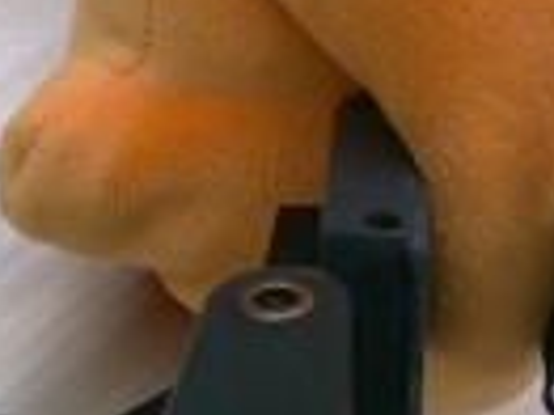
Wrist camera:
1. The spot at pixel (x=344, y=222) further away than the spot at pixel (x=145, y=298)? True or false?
false
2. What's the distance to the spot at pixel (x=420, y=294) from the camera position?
79 millimeters
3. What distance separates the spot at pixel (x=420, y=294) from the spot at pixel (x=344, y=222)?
9 millimeters
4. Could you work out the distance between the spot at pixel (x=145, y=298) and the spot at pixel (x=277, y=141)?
61 millimeters
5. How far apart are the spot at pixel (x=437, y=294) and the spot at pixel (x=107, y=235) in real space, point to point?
42 millimeters
